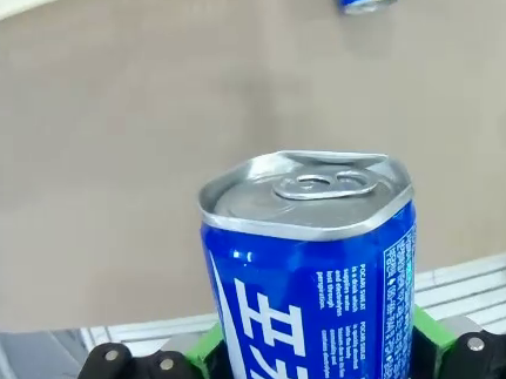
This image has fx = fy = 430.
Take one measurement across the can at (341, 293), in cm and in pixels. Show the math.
True span ≈ 4.8 cm
Endpoints: (215, 301), (412, 289)
Span in the image = √((412 - 215)² + (301 - 289)²) = 197 px
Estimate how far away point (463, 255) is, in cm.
43.9
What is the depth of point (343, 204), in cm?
9.0
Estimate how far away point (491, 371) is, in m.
0.098
